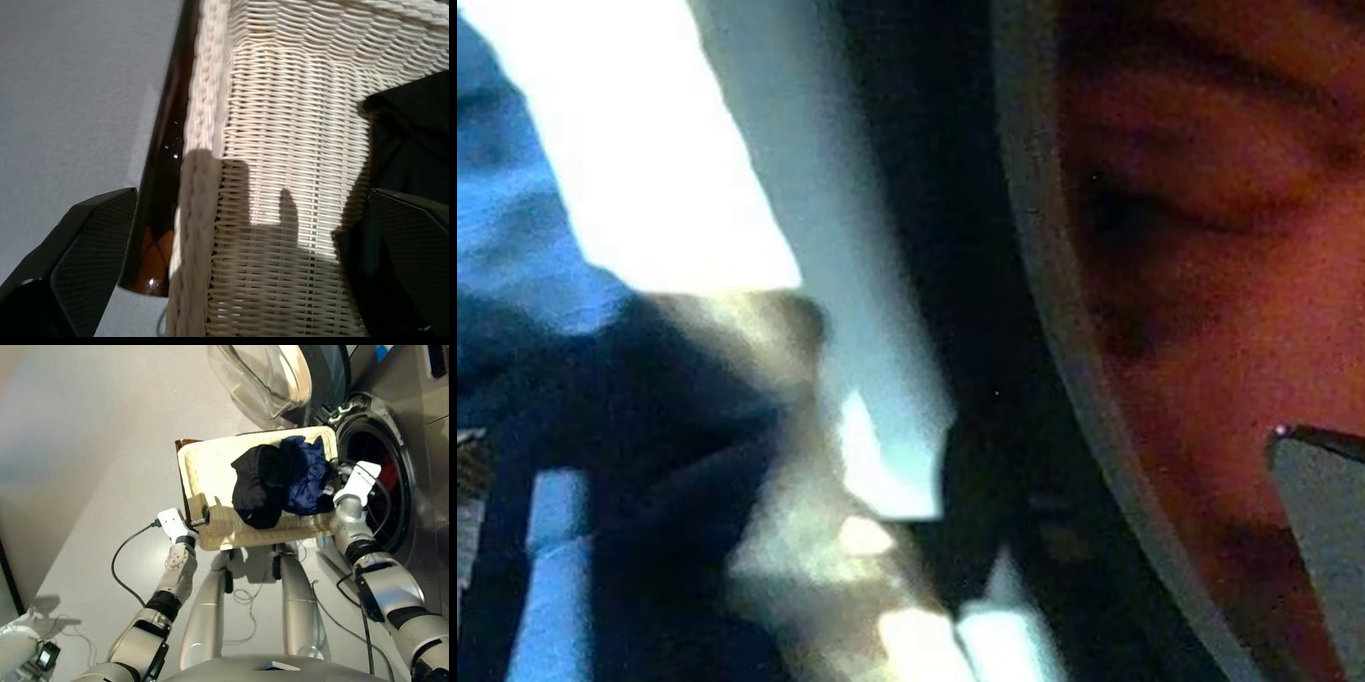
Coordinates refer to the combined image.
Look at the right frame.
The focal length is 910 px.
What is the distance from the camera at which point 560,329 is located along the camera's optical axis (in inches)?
6.23

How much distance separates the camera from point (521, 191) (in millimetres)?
159

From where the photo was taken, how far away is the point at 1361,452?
9.5 cm

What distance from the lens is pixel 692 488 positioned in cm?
16.0

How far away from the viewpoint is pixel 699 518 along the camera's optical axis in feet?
0.522

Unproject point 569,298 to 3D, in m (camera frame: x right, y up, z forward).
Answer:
(-0.062, 0.008, 0.159)

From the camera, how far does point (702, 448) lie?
6.36 inches

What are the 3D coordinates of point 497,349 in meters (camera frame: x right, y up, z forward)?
(-0.074, -0.001, 0.155)

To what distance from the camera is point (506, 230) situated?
158 mm

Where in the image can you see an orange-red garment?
(1315, 237)

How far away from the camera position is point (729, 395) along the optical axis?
0.530 ft
